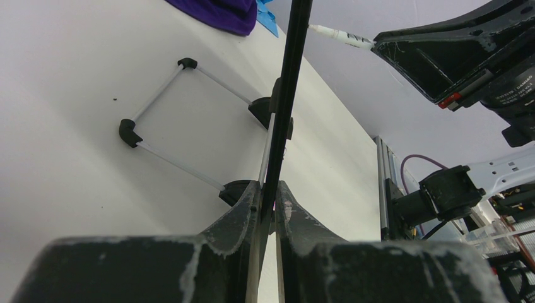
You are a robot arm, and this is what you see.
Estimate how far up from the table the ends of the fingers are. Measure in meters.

About 0.103 metres.

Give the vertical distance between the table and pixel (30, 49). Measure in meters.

About 0.000 metres.

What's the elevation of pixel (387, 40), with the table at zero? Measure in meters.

About 0.184 metres.

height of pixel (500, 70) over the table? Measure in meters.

About 0.239 metres.

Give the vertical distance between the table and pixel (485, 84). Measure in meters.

About 0.225 metres.

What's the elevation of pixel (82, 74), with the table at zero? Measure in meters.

About 0.000 metres.

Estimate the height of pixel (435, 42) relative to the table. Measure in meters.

About 0.213 metres.

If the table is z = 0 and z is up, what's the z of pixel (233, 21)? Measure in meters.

About 0.015 metres.

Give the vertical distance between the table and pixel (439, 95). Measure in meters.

About 0.192 metres.

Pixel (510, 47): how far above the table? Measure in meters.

About 0.252 metres.

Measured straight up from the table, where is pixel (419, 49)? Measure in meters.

About 0.200 metres.

